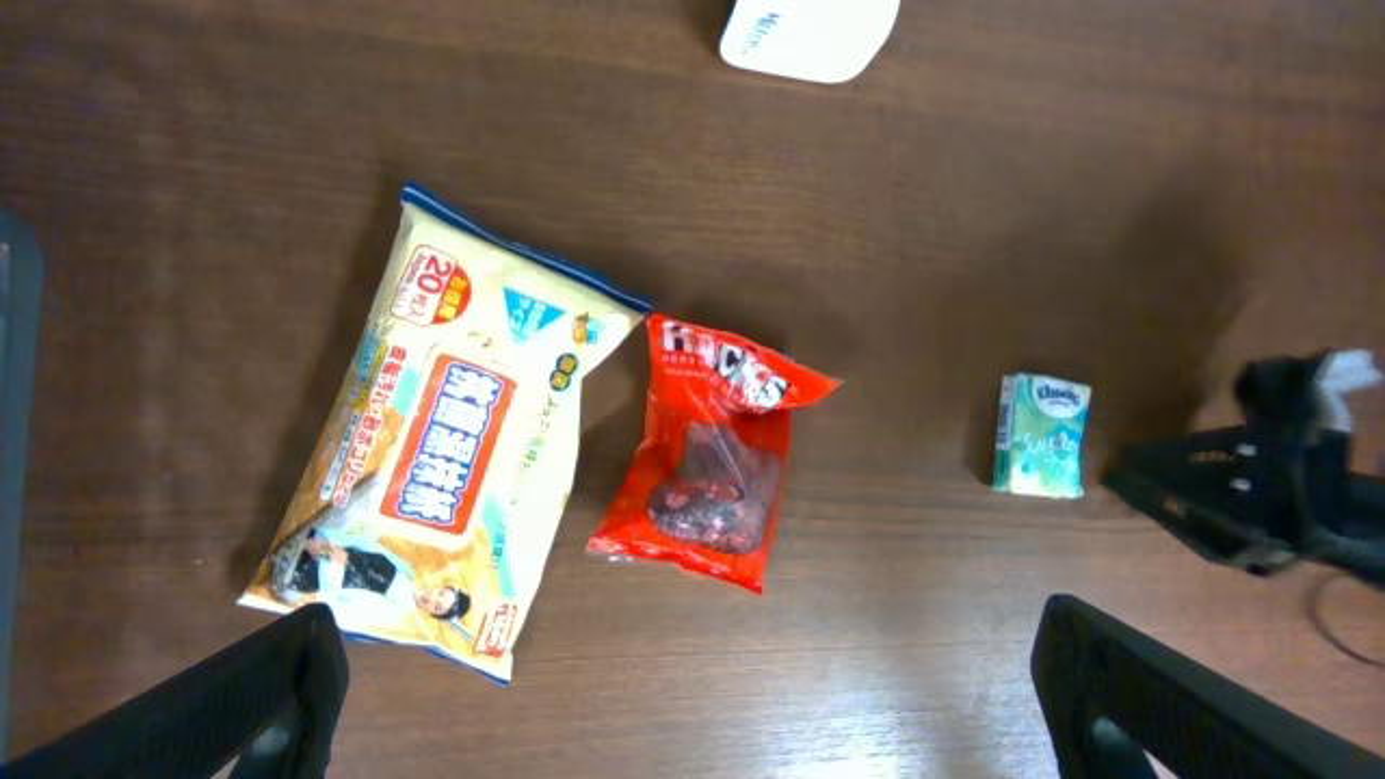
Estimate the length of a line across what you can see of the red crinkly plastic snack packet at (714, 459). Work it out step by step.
Physical size ≈ 12.3 cm
Edges: (686, 567), (746, 341)
Size in the image = √((746 - 686)² + (567 - 341)²) = 234 px
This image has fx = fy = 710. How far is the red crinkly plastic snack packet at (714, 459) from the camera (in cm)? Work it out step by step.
Distance from the camera = focal length × physical size / size in the image = 710 × 12.3 / 234 = 37.3 cm
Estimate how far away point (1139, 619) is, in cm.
48.7
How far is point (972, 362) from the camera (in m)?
0.46
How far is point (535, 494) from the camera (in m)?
0.37
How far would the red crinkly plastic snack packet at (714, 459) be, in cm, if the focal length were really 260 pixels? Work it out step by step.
Distance from the camera = focal length × physical size / size in the image = 260 × 12.3 / 234 = 13.7 cm
